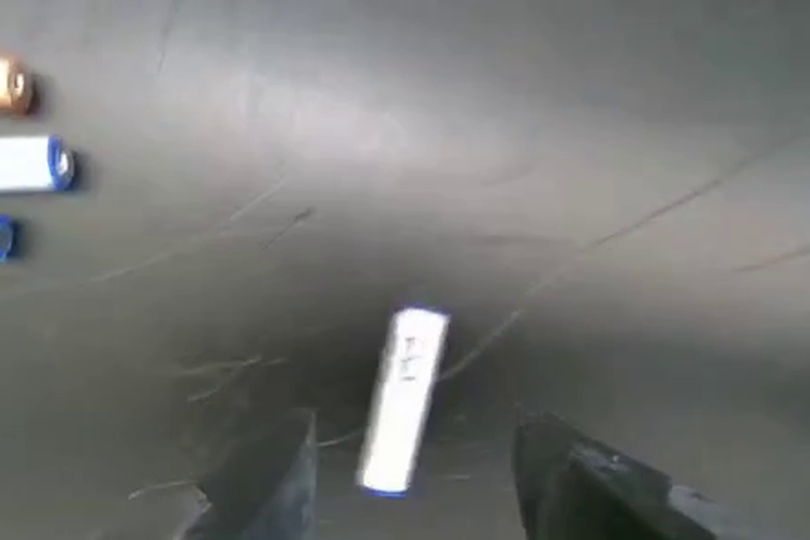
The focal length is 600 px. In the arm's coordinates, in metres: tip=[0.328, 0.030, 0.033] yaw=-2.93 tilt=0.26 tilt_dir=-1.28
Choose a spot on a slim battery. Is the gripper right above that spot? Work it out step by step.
Slim battery: pixel (412, 355)
Where the gripper would land: (403, 408)
Offset right in the image: about 0.003 m
Offset up in the image: about 0.012 m
Image right, in the arm's axes = (cos(yaw), sin(yaw)) = (cos(-2.93), sin(-2.93)) = (-0.978, -0.210)
Image up, in the arm's axes = (-sin(yaw), cos(yaw)) = (0.210, -0.978)
Move = offset right * image right + offset up * image up = 0.003 * (-0.978, -0.210) + 0.012 * (0.210, -0.978) = (0.000, -0.012) m
Goal = tip + move = (0.328, 0.030) + (0.000, -0.012) = (0.328, 0.018) m
Length of the move = sqrt(0.000^2 + (-0.012)^2) = 0.012 m
Lined up (within 0.02 m)? 0.012 < 0.02, so yes
